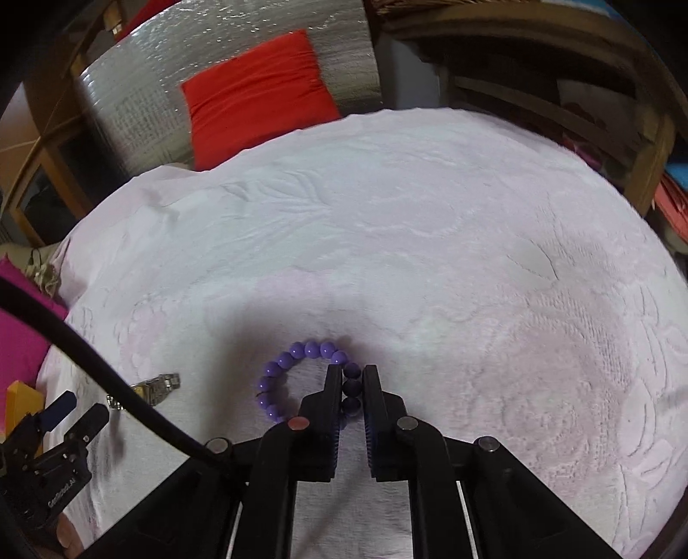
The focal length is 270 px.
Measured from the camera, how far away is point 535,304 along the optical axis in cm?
13.5

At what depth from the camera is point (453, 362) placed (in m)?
0.13

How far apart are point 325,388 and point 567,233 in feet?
0.71

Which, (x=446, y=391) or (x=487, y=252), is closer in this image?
(x=446, y=391)

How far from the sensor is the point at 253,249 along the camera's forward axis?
208mm

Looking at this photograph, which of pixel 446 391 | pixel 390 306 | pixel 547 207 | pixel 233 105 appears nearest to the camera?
pixel 446 391

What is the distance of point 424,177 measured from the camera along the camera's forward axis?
22.8 cm

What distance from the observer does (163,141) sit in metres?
0.62

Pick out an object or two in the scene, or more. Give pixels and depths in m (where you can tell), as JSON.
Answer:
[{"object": "pale pink bedspread", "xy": [430, 257], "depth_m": 0.169}, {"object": "purple bead bracelet", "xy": [297, 369]}]

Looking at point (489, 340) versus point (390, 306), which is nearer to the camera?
point (489, 340)

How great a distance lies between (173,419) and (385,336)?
150mm

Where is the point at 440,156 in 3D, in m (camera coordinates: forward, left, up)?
(0.252, -0.105, 0.165)

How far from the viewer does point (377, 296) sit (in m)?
0.16

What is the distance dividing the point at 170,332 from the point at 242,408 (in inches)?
3.95

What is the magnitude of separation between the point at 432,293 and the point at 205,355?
15.4 centimetres

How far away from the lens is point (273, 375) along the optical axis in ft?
0.46

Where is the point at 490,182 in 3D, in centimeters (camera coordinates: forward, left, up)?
(20.8, -13.6, 11.6)

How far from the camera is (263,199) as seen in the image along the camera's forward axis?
0.868 ft
